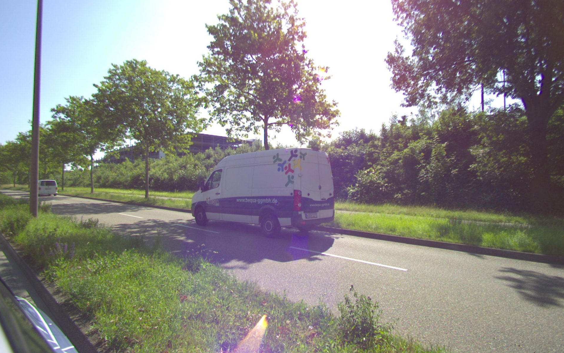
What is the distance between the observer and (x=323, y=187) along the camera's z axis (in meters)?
7.61

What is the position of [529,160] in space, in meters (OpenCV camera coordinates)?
(13.60, -0.88, 16.42)

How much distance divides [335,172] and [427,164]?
59.4 feet

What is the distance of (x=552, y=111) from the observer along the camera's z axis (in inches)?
623

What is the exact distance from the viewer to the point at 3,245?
21.9 ft

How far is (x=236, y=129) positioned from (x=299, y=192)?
984 centimetres

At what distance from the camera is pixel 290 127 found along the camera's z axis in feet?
58.9

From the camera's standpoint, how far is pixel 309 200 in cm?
778

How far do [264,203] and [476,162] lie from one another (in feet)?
48.2

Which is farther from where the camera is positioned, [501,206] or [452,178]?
[452,178]

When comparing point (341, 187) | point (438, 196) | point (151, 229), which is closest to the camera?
point (341, 187)

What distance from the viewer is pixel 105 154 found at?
37.1m

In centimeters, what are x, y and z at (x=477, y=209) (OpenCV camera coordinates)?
(1132, 186, 1732)

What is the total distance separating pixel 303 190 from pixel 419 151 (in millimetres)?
18296

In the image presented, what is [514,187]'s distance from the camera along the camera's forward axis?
16.9 meters

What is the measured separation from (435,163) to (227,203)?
16.3 meters

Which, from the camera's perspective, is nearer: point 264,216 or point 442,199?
point 264,216

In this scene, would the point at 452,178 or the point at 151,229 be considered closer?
the point at 151,229

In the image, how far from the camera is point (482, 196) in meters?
18.0

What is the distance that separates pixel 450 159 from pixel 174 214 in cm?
1850

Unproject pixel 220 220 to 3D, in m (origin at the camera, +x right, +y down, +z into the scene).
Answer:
(-2.17, 1.51, 10.46)

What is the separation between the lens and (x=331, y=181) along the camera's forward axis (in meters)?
7.76

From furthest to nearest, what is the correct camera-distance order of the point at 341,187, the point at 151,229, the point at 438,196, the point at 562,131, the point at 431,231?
the point at 438,196, the point at 562,131, the point at 151,229, the point at 431,231, the point at 341,187
